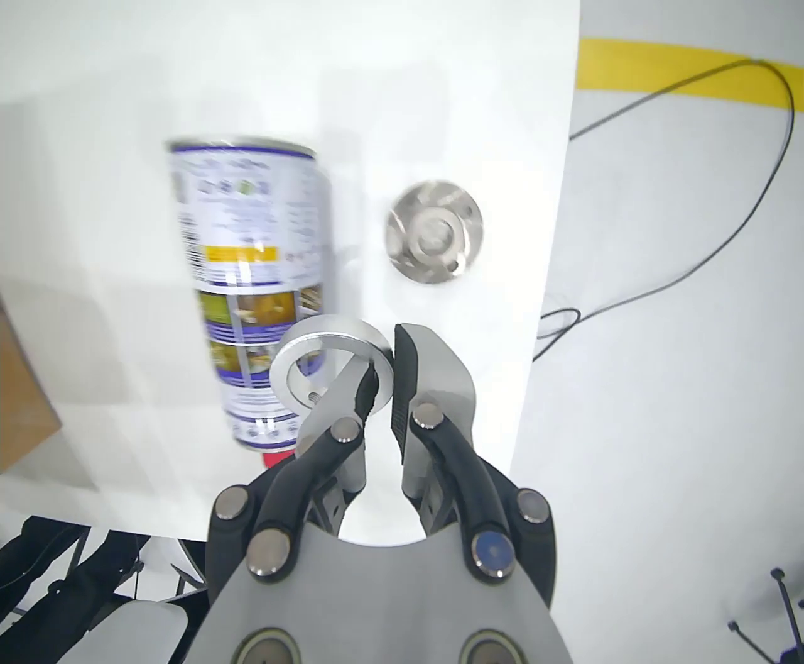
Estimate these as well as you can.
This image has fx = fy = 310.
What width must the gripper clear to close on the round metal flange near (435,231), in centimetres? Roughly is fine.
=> ~6cm.
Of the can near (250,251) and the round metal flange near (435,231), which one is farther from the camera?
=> The round metal flange.
